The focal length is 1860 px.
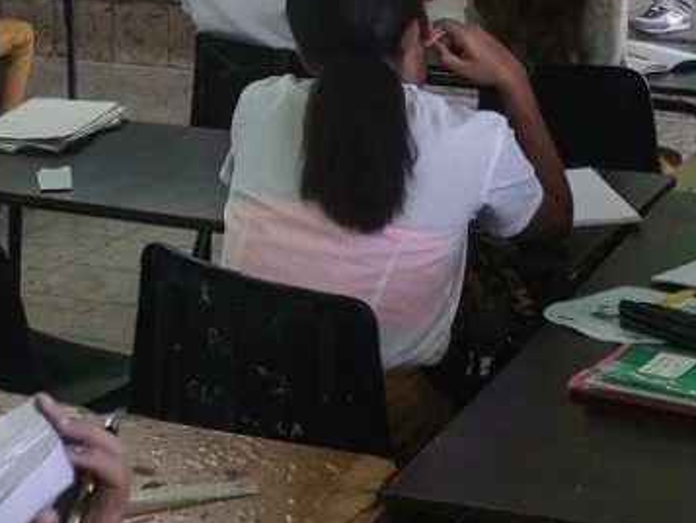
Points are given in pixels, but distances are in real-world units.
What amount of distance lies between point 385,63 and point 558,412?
29.0 inches

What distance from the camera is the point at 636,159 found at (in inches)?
143

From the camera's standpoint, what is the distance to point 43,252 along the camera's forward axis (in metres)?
5.05

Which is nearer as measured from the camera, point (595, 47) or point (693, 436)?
point (693, 436)

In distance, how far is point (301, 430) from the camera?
241 cm

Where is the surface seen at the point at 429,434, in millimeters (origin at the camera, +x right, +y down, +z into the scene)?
(115, 239, 2595)

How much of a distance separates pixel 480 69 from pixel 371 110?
551 mm

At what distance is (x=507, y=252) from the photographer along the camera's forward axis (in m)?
2.81

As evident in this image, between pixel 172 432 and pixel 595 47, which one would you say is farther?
pixel 595 47

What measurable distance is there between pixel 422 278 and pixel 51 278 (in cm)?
240

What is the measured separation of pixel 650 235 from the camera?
277 cm

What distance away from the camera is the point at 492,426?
194 cm

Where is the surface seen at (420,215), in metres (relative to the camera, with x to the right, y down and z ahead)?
(0.10, -0.06, 2.58)

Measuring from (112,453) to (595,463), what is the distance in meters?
0.66

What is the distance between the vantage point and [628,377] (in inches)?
79.6

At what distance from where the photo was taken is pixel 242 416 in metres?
2.47

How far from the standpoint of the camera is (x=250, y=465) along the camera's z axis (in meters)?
1.88

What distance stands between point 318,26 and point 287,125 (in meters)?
0.15

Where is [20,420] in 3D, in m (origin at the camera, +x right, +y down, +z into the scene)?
(-0.22, 0.11, 1.29)

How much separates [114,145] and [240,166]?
87cm
